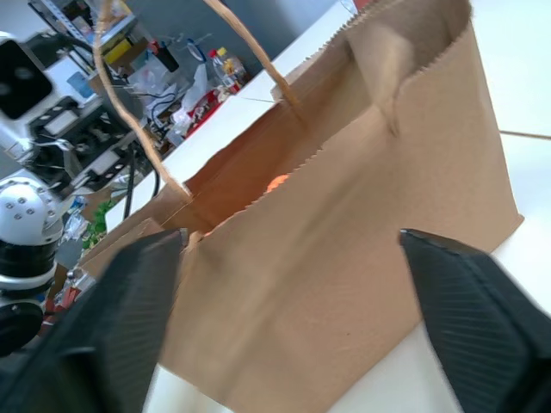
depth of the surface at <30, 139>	22.0 cm
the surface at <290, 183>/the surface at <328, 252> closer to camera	the surface at <290, 183>
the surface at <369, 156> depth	13.3 cm
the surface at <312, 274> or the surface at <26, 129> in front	the surface at <312, 274>
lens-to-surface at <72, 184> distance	23.2 cm
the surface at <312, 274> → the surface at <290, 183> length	4.8 cm
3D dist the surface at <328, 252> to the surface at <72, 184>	18.4 cm
